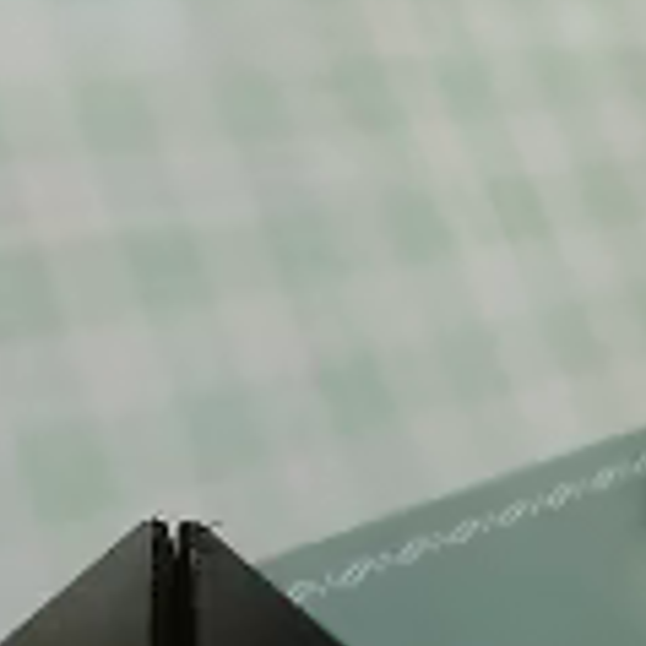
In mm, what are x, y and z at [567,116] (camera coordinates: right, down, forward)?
(132, -112, 730)

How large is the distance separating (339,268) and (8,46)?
178 mm

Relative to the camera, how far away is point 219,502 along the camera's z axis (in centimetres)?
52.8

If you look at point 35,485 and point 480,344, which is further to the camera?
point 480,344

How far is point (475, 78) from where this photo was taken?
69.8 centimetres

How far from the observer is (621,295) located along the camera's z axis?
0.705 metres

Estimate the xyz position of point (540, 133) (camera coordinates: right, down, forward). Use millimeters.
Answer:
(115, -101, 713)

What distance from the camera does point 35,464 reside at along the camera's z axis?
19.13 inches

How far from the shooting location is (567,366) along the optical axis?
664 millimetres

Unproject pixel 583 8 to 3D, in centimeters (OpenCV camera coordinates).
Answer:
(14.8, -18.0, 77.2)

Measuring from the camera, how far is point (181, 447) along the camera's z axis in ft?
1.727

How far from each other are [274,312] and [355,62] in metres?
0.150

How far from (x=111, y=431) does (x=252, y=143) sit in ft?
0.526

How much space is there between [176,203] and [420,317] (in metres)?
0.133

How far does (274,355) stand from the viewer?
56.6 centimetres

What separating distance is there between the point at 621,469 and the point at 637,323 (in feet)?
0.281

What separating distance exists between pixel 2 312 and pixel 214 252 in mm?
106

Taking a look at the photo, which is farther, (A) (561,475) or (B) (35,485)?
(A) (561,475)

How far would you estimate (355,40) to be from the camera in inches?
25.86

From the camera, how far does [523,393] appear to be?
0.643 meters
